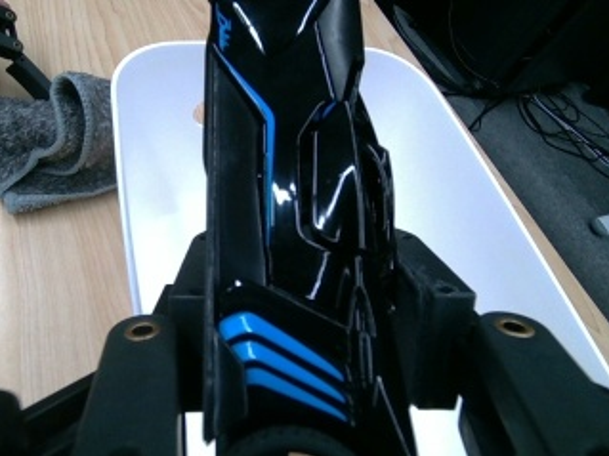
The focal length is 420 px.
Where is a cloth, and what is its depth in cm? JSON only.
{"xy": [42, 138], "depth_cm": 28.1}
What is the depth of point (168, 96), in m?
0.233
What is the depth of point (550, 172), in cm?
159.3
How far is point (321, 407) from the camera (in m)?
0.065
